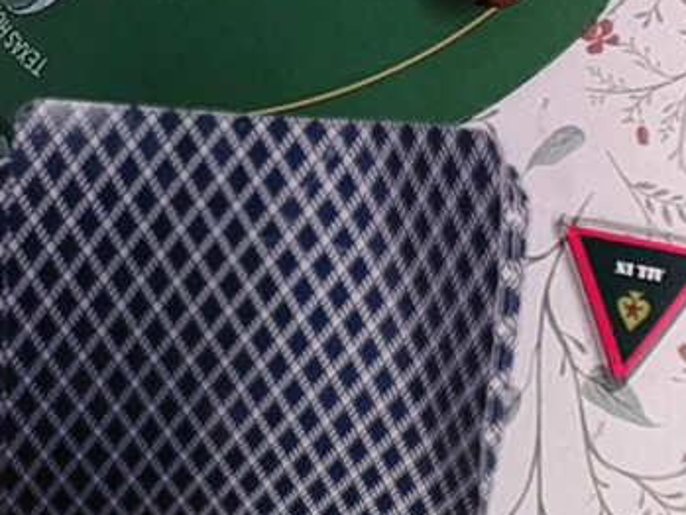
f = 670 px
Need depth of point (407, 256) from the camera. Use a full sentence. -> The estimated depth of point (407, 256) from the camera is 7.1 centimetres.
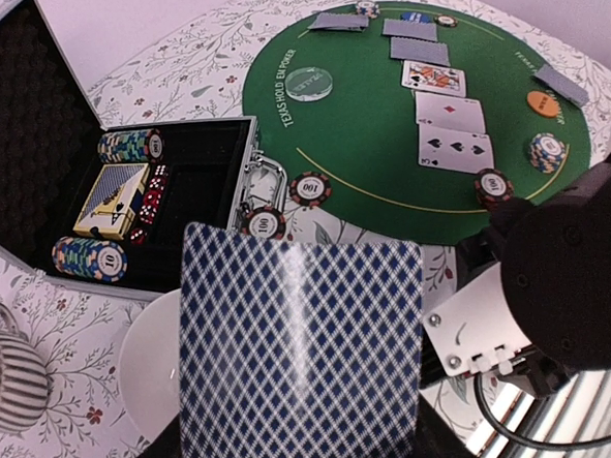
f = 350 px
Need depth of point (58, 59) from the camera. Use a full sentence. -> The estimated depth of point (58, 59) from the camera is 27.7 centimetres.
